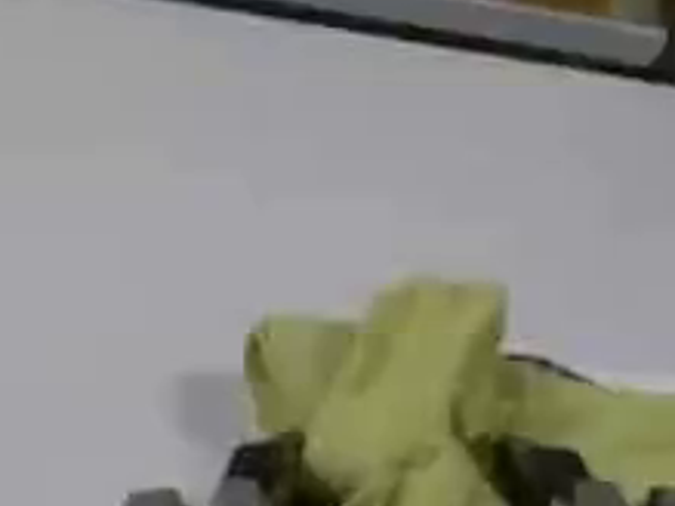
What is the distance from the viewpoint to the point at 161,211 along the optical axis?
0.352 metres

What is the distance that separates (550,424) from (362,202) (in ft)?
0.535

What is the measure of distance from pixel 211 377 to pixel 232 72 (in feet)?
0.891

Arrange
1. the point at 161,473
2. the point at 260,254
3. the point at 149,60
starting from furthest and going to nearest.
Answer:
the point at 149,60
the point at 260,254
the point at 161,473

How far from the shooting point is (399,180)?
40.5 centimetres

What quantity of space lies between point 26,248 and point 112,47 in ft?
0.752

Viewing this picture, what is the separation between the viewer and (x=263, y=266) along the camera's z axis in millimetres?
324

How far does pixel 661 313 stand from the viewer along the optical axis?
33.3cm

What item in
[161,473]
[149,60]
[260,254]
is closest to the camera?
[161,473]

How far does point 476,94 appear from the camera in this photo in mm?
531

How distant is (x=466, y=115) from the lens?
0.497m

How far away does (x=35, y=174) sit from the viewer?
364mm

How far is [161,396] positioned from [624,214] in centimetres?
22.5

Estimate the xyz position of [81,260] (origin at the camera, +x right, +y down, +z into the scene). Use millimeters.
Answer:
(-78, 2, 312)

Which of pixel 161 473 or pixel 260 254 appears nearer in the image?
pixel 161 473

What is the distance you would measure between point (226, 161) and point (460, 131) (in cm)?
12.4

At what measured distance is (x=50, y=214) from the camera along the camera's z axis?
33.8 centimetres

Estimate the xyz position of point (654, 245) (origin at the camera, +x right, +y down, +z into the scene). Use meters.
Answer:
(0.119, -0.003, 0.382)

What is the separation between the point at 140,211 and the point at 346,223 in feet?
0.236

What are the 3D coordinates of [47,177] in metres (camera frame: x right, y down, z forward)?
(-0.103, -0.027, 0.363)

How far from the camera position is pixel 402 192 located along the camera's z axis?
0.396 metres
